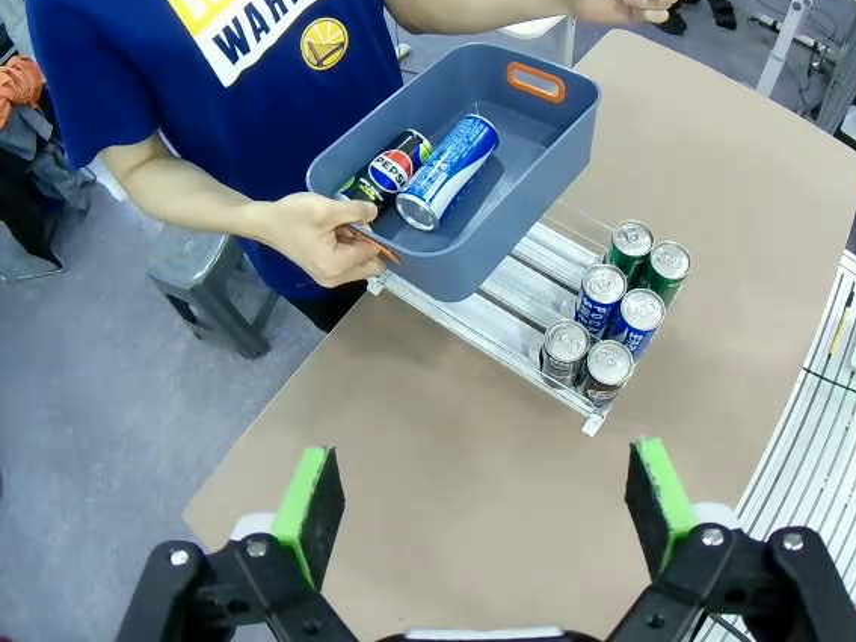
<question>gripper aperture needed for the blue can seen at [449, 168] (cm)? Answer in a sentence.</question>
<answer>Width-wise, the blue can seen at [449, 168] comes in at 4.5 cm.</answer>
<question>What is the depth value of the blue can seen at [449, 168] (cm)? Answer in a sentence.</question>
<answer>From where the picture was taken, the blue can seen at [449, 168] is about 53.4 cm away.</answer>
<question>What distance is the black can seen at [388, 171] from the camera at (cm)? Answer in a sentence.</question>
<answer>From the lens, the black can seen at [388, 171] is about 54.0 cm away.</answer>
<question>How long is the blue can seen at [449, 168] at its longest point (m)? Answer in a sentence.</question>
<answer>A ruler laid along the blue can seen at [449, 168] would read about 0.138 m.</answer>
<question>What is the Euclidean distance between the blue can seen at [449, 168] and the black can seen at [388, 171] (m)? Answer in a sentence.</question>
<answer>distance from the blue can seen at [449, 168] to the black can seen at [388, 171] is roughly 0.062 m</answer>
